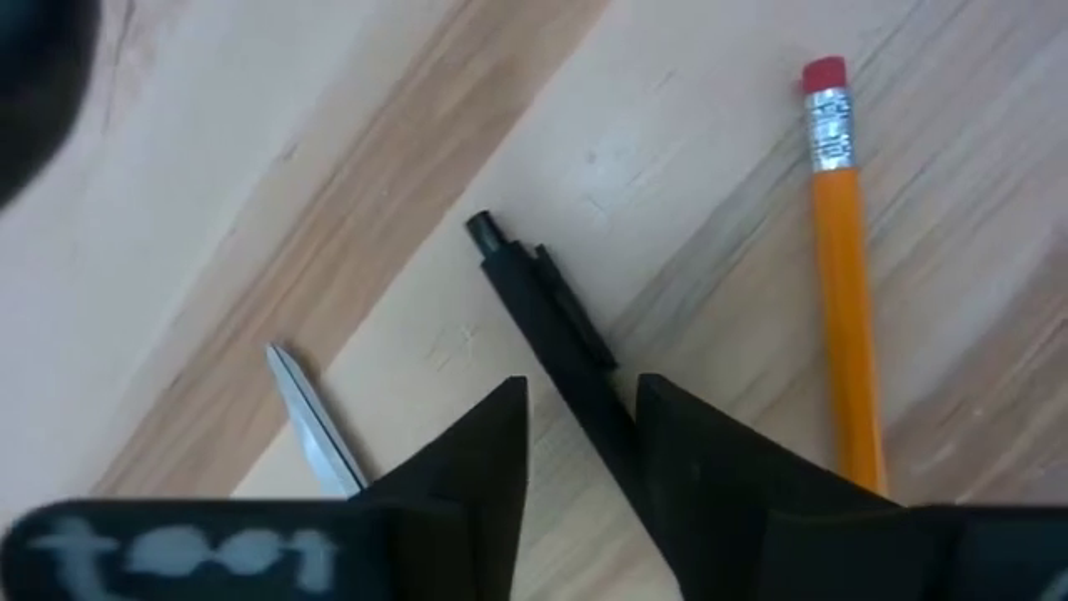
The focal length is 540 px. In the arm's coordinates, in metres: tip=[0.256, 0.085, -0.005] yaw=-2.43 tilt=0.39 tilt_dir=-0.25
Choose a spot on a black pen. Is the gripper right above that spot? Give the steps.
Black pen: pixel (544, 309)
Going straight down, the gripper lands at: (587, 400)
Error right in the image: about -0.008 m
Error up in the image: about 0.019 m
Image right, in the arm's axes = (cos(yaw), sin(yaw)) = (cos(-2.43), sin(-2.43)) = (-0.757, -0.653)
Image up, in the arm's axes = (-sin(yaw), cos(yaw)) = (0.653, -0.757)
Move = error right * image right + error up * image up = -0.008 * (-0.757, -0.653) + 0.019 * (0.653, -0.757) = (0.018, -0.009) m
New position = tip + move = (0.256, 0.085) + (0.018, -0.009) = (0.274, 0.076) m
Distance to move = sqrt(0.018^2 + (-0.009)^2) = 0.02012 m
Lined up (within 0.02 m)? 0.02012 >= 0.02, so no
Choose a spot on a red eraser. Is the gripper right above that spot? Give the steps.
Red eraser: pixel (825, 75)
Going straight down, the gripper lands at: (587, 400)
Error right in the image: about 0.042 m
Error up in the image: about 0.060 m
Image right, in the arm's axes = (cos(yaw), sin(yaw)) = (cos(-2.43), sin(-2.43)) = (-0.757, -0.653)
Image up, in the arm's axes = (-sin(yaw), cos(yaw)) = (0.653, -0.757)
Move = error right * image right + error up * image up = 0.042 * (-0.757, -0.653) + 0.060 * (0.653, -0.757) = (0.007, -0.073) m
New position = tip + move = (0.256, 0.085) + (0.007, -0.073) = (0.263, 0.012) m
Distance to move = sqrt(0.007^2 + (-0.073)^2) = 0.073 m
Lined up (within 0.02 m)? 0.073 >= 0.02, so no
